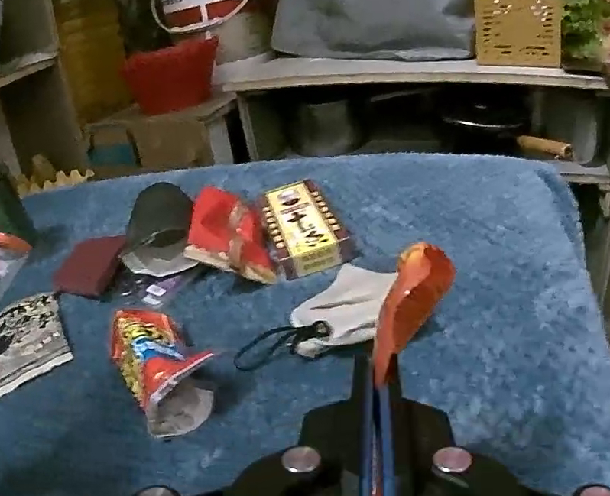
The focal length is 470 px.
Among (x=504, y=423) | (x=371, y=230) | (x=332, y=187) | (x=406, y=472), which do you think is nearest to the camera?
(x=406, y=472)

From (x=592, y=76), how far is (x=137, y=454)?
78.2 cm

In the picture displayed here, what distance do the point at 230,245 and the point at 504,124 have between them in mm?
626

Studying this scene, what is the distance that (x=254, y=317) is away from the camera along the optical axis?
340mm

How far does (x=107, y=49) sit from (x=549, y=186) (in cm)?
101.2

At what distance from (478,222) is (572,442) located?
0.22 m

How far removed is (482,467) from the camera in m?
0.07

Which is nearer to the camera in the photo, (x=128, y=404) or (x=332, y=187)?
(x=128, y=404)

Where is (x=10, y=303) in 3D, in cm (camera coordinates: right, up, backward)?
(-31.0, -5.7, -42.0)

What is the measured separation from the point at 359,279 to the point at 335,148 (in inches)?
27.46

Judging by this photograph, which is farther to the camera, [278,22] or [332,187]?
[278,22]

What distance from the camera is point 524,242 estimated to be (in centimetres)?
34.4

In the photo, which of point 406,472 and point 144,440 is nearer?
point 406,472

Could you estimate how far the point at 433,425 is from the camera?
0.09 metres

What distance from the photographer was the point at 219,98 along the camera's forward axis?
92.6 cm

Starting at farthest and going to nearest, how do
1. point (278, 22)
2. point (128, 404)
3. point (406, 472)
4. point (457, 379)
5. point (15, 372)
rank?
point (278, 22), point (15, 372), point (128, 404), point (457, 379), point (406, 472)

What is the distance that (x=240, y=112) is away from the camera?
2.969 feet

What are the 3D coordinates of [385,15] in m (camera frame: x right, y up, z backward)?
(0.139, 0.434, -0.794)

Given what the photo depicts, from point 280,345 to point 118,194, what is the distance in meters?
0.36

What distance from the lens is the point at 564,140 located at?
77.7cm

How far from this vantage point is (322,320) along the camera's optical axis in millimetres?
275

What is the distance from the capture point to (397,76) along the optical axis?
0.74m

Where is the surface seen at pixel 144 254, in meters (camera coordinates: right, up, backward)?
(-0.133, -0.005, -0.373)
